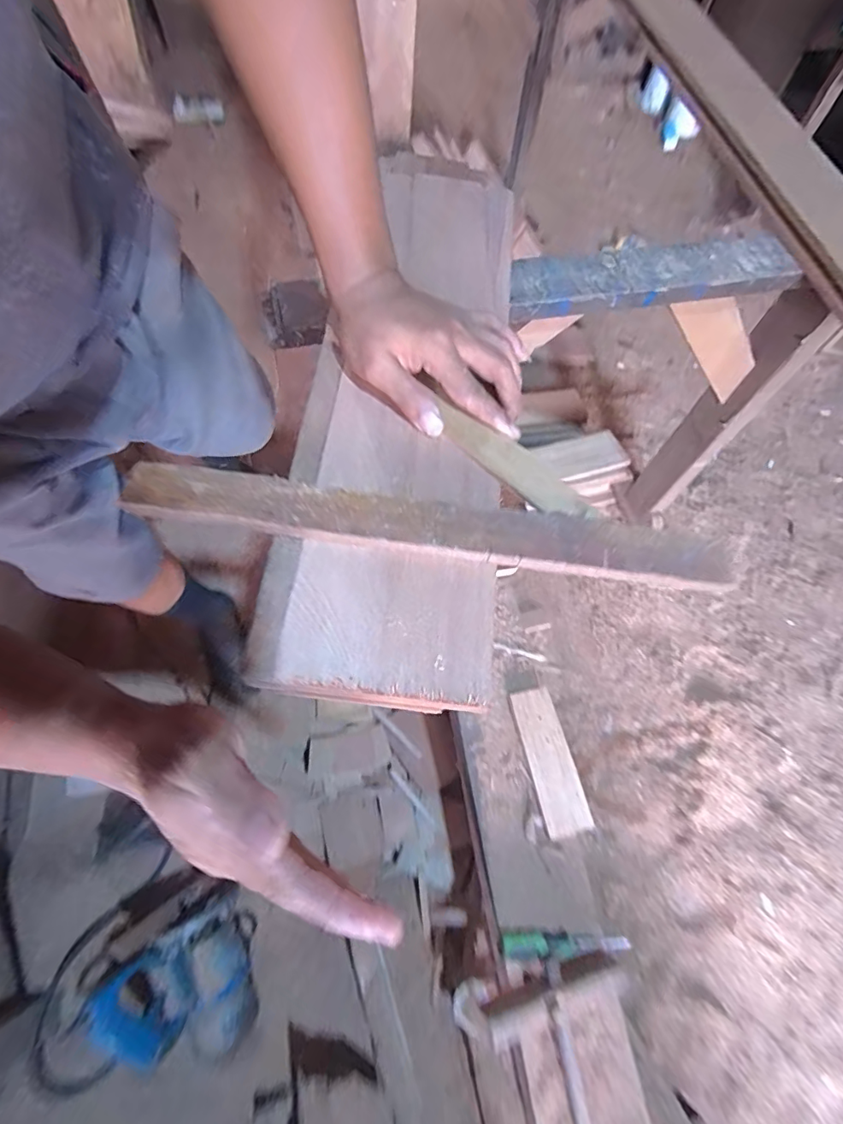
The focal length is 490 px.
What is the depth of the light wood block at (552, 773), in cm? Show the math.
Edges: (530, 689), (574, 838)
Actual size ≈ 25.1 cm
Size in the image = √((574 - 530)² + (838 - 689)²) = 155 px
Distance = focal length × actual size / size in the image = 490 × 25.1 / 155 = 79.3 cm
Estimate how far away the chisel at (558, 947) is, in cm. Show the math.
Edges: (500, 947), (631, 947)
Actual size ≈ 18.2 cm
Size in the image = 631 - 500 = 131 px
Distance = focal length × actual size / size in the image = 490 × 18.2 / 131 = 68.1 cm
